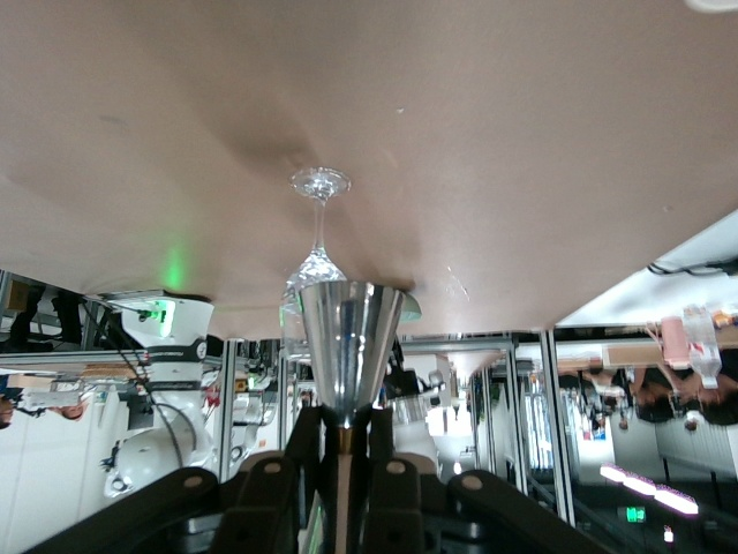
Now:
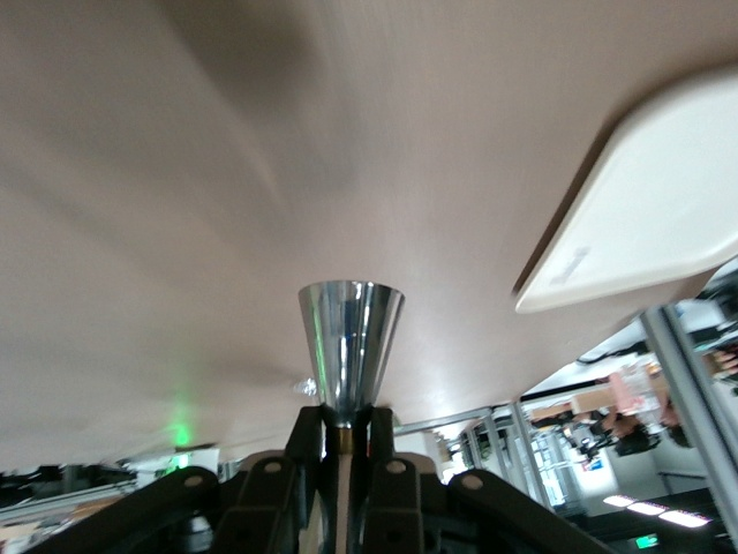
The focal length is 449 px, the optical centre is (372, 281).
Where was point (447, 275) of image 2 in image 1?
out of view
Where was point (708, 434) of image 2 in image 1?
out of view
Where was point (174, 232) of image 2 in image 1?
out of view
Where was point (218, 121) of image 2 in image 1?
out of view
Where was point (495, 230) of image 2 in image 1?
out of view
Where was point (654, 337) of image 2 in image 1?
out of view
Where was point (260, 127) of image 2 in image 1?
out of view
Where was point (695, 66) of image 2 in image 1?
out of view
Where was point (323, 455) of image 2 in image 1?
moved
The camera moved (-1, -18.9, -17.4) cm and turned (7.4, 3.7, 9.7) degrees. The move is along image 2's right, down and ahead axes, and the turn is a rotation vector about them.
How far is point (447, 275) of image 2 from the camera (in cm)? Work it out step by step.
Same point in image 1: out of view, so can't triangulate
Estimated depth ≈ 37.3 cm
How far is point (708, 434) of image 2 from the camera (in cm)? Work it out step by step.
Same point in image 1: out of view, so can't triangulate
Estimated depth ≈ 56.6 cm
